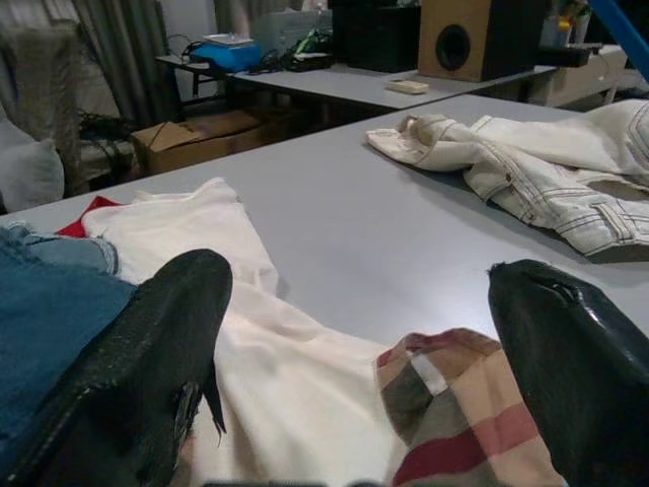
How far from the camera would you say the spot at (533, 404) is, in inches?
roughly 3 in

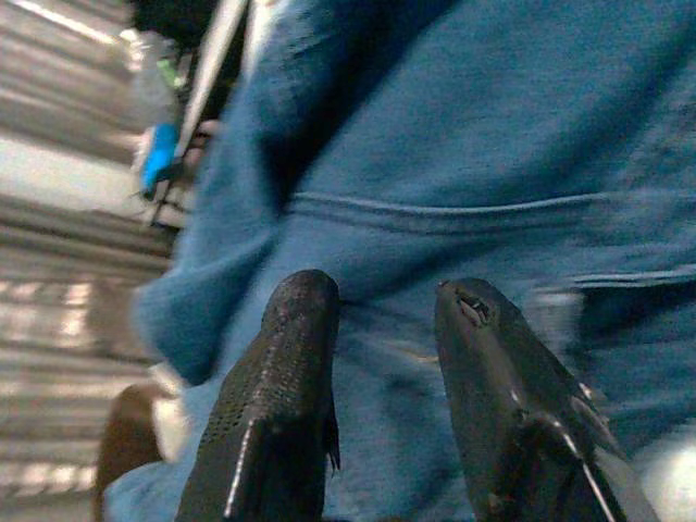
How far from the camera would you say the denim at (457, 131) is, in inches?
roughly 5 in

